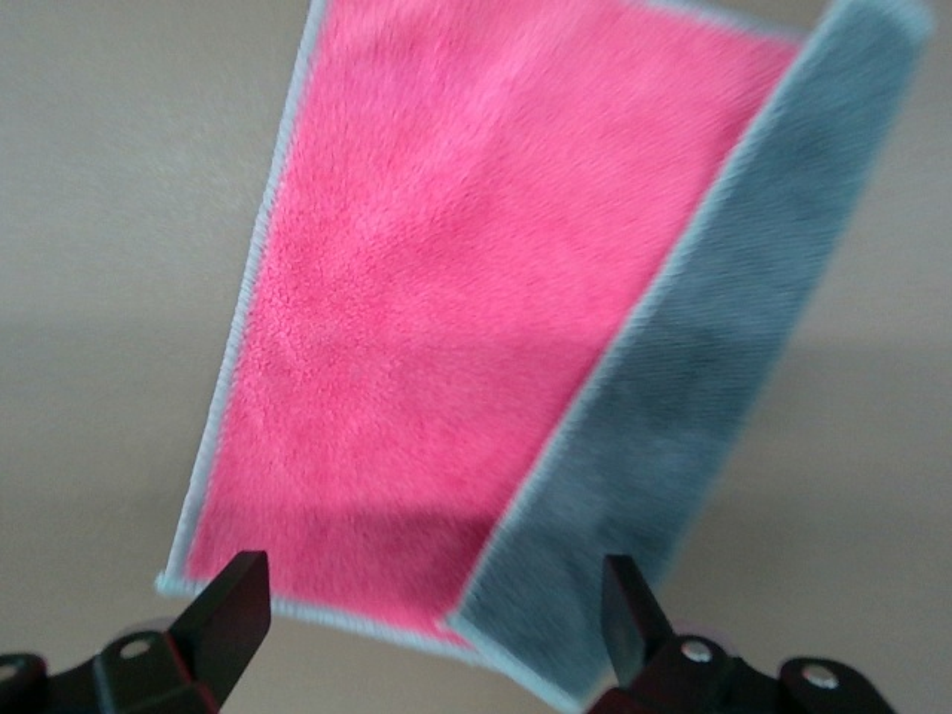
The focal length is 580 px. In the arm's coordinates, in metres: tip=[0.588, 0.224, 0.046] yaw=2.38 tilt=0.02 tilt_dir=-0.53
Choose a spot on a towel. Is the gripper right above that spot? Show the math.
Towel: at (476, 298)
Going straight down, the gripper lands at: (451, 508)
Gap right in the picture ≈ 0.011 m
Gap up in the picture ≈ 0.075 m
Picture right, in the arm's axes = (cos(yaw), sin(yaw)) = (cos(2.38), sin(2.38)) = (-0.724, 0.690)
Picture up, in the arm's axes = (-sin(yaw), cos(yaw)) = (-0.690, -0.724)
Move = gap right * picture right + gap up * picture up = 0.011 * (-0.724, 0.690) + 0.075 * (-0.690, -0.724) = (-0.060, -0.047) m
Target = tip + move = (0.588, 0.224) + (-0.060, -0.047) = (0.528, 0.177) m
Length of the move = sqrt((-0.060)^2 + (-0.047)^2) = 0.076 m
Lined up (within 0.02 m)? 0.076 >= 0.02, so no
